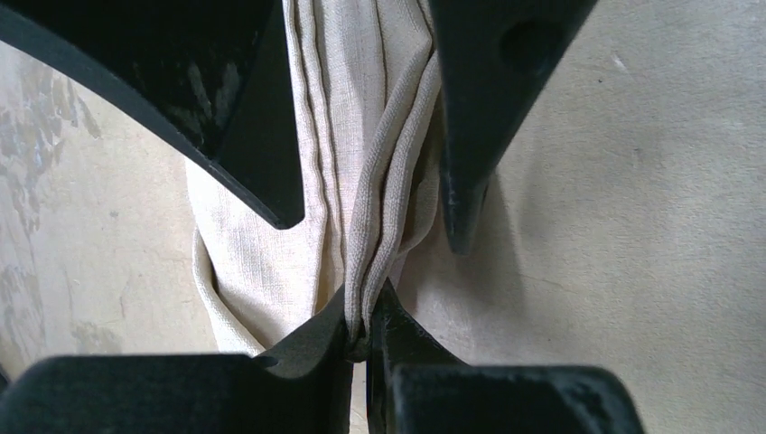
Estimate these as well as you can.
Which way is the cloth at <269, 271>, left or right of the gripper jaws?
Left

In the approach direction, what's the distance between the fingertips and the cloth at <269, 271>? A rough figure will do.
~2 cm

